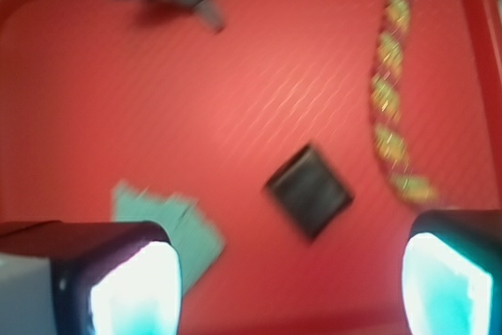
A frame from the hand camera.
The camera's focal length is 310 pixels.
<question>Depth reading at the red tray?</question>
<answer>Around 22.1 cm.</answer>
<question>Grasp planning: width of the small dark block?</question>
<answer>Around 3.8 cm.</answer>
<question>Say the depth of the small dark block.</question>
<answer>Around 19.3 cm.</answer>
